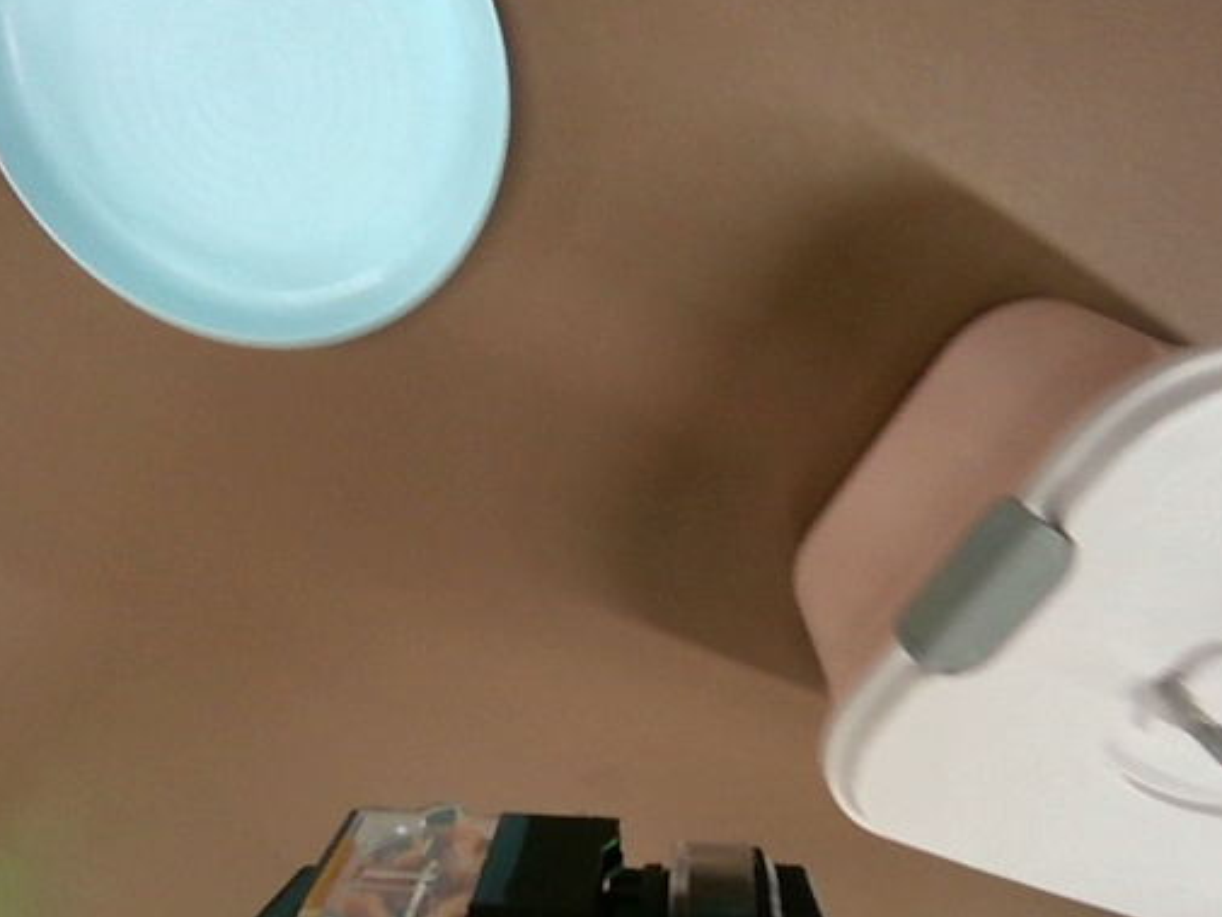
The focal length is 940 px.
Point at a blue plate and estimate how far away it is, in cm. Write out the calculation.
Pixel: (269, 163)
Endpoints: (3, 166), (502, 166)
Apparent size = 502 - 3 = 499 px
Physical size ≈ 17.9 cm
Distance from the camera = focal length * physical size / apparent size = 940 * 17.9 / 499 = 33.7 cm
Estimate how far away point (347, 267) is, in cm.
37.8
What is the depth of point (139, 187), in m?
0.355
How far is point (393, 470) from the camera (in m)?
0.438
